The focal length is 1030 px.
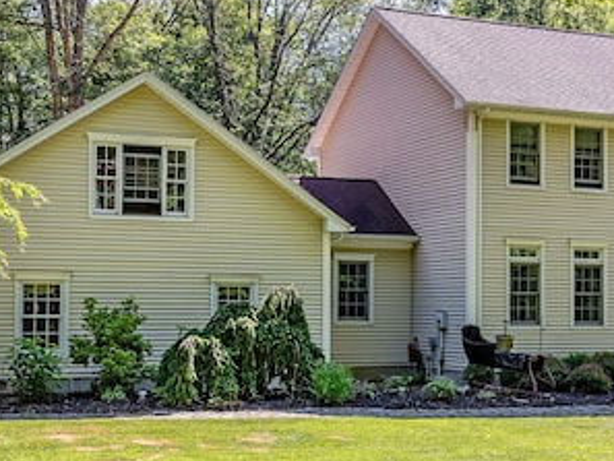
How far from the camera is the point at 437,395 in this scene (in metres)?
15.7

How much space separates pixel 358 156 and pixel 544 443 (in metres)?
13.1

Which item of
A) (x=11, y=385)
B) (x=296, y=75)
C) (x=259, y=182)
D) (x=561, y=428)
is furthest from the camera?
(x=296, y=75)

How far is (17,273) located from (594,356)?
999 cm

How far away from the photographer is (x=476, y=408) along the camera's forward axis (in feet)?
48.9

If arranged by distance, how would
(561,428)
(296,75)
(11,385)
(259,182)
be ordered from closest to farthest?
(561,428) → (11,385) → (259,182) → (296,75)

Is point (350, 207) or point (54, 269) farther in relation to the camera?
point (350, 207)

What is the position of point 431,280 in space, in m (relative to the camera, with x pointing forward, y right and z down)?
(20.15, 2.45, 0.98)

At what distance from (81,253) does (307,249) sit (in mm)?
3898

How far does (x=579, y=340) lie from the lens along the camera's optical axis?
1958 cm

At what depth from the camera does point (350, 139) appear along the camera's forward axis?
24205mm

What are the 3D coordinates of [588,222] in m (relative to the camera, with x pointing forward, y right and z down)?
(19.81, 5.48, -0.16)

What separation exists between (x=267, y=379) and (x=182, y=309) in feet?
8.94

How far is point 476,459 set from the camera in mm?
10053

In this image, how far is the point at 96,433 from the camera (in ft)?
39.4

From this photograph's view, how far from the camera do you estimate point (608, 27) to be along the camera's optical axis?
3412 cm

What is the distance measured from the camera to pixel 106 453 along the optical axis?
1037 centimetres

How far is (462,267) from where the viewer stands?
18948 mm

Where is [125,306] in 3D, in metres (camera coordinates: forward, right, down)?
(16.79, -2.95, 1.24)

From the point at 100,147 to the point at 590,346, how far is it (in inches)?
391

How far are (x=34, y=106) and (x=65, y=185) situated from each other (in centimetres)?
2239

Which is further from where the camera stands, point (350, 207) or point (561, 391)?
point (350, 207)
